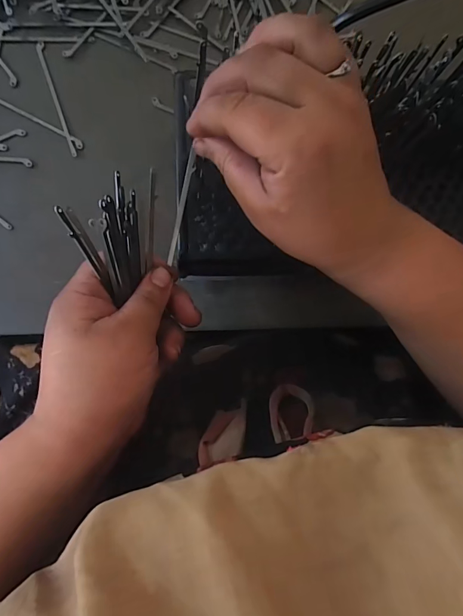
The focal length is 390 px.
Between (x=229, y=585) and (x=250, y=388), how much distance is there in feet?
0.543

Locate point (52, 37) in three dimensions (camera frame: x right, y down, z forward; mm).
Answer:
(-163, -246, 358)

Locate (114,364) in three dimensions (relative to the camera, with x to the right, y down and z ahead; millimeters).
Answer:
(-62, 30, 208)

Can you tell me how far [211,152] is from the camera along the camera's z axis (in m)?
0.226

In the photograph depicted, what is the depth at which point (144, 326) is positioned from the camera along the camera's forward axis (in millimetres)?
223

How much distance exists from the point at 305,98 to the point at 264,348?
0.654 ft

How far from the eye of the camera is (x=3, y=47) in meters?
0.351

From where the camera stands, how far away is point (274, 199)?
0.651 ft

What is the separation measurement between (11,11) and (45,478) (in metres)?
0.398

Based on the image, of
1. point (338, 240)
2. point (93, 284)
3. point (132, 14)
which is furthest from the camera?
point (132, 14)

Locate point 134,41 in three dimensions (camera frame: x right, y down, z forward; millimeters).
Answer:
(-88, -243, 359)

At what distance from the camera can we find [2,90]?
0.348 meters

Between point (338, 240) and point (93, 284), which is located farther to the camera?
point (93, 284)

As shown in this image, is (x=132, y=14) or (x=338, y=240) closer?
(x=338, y=240)

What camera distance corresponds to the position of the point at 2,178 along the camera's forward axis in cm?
34.4

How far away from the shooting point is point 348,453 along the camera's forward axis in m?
0.163

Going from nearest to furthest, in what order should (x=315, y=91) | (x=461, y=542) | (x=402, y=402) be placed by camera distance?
(x=461, y=542) → (x=315, y=91) → (x=402, y=402)

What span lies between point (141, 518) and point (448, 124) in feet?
1.041

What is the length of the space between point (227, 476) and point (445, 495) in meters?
0.079

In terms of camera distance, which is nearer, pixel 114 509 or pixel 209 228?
pixel 114 509

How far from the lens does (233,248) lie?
331mm

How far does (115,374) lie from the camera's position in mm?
209

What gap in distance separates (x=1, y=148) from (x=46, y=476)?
0.948 ft
